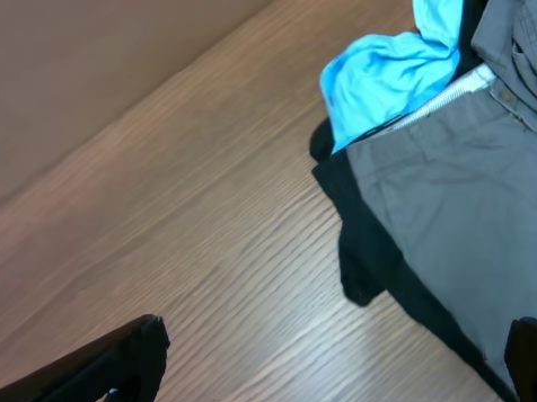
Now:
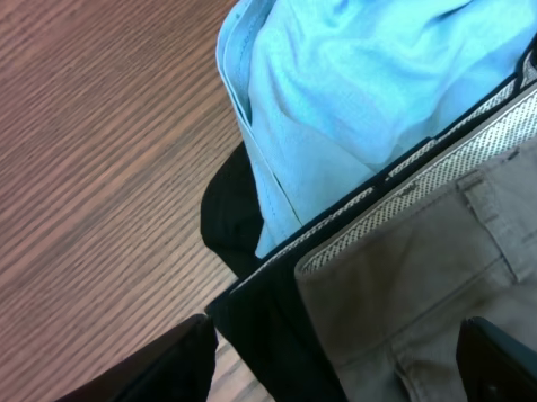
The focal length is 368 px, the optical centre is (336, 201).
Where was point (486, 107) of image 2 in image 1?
[425, 102]
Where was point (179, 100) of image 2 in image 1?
[302, 101]
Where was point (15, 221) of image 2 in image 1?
[235, 144]
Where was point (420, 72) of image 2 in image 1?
[400, 89]
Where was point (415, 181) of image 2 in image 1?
[392, 127]
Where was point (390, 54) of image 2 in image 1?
[389, 82]
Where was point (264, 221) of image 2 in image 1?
[334, 142]
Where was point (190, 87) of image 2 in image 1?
[307, 95]
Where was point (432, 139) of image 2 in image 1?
[402, 114]
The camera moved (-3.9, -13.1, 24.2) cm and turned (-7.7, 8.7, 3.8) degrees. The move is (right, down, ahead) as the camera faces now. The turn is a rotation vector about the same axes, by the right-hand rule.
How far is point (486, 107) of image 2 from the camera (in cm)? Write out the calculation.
Match in image 1: (425, 102)
Lens distortion: small
Without the rotation = (425, 102) rotated by (7.7, -8.7, -3.8) degrees = (362, 46)
Parallax in x = 362 − 486 = -124 px
Pixels from centre = 362 − 336 = 26 px
Depth = (focal length × move right − pixels from centre × move ahead) ÷ parallax = (368 × (-3.9) − 26 × 24.2) ÷ (-124) = (-1435.2 − 629.2) ÷ (-124) = -2064.4 ÷ (-124) = 16.6 cm
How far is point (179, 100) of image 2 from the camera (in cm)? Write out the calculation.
Match in image 1: (302, 101)
Lens distortion: small
Without the rotation = (302, 101) rotated by (7.7, -8.7, -3.8) degrees = (232, 46)
Parallax in y = 46 − 100 = -54 px
Pixels from centre = 46 − 201 = -155 px
Depth = (focal length × move down − pixels from centre × move ahead) ÷ parallax = (368 × (-13.1) − (-155) × 24.2) ÷ (-54) = (-4820.8 − (-3751)) ÷ (-54) = -1069.8 ÷ (-54) = 19.8 cm
